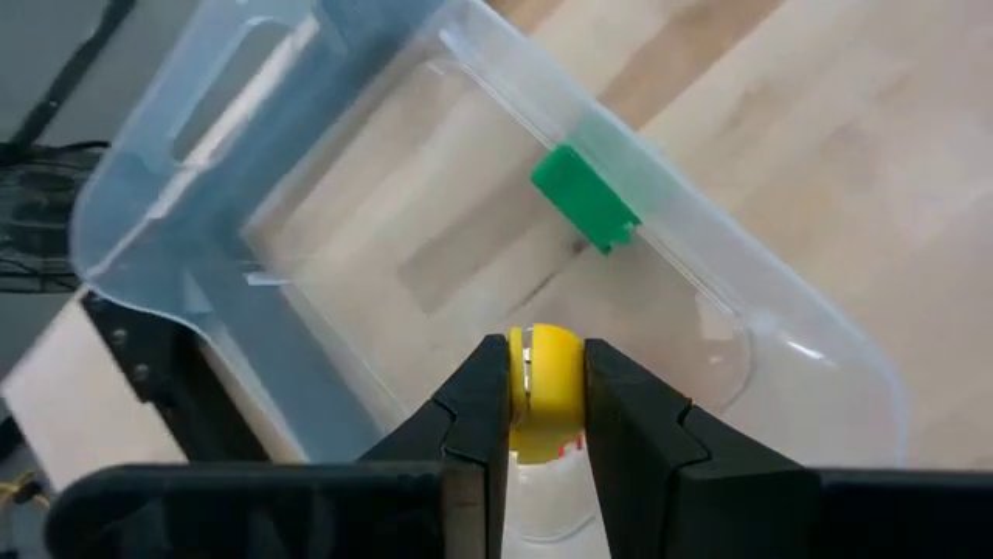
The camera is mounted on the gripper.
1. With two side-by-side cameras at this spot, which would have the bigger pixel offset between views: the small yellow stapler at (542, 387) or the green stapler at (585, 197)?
the small yellow stapler
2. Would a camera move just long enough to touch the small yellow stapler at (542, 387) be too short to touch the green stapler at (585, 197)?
yes
